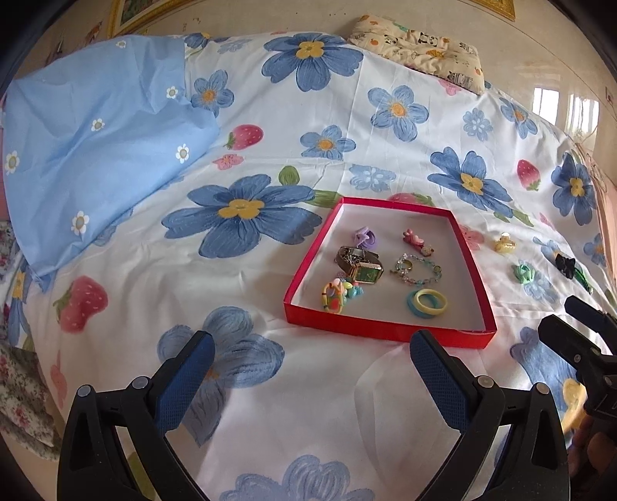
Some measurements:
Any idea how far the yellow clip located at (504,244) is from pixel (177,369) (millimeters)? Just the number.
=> 470
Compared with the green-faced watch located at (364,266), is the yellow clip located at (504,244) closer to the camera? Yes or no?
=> No.
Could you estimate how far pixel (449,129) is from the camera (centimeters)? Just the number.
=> 53.2
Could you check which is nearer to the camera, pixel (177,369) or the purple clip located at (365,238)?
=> pixel (177,369)
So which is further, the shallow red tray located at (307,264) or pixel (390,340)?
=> shallow red tray located at (307,264)
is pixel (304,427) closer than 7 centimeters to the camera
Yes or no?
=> No.
